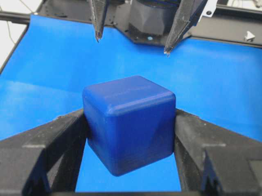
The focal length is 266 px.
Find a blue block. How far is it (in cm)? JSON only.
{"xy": [129, 122], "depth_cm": 12.4}
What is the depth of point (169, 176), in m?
0.452
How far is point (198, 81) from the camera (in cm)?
58.1
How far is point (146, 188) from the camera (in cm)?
43.5
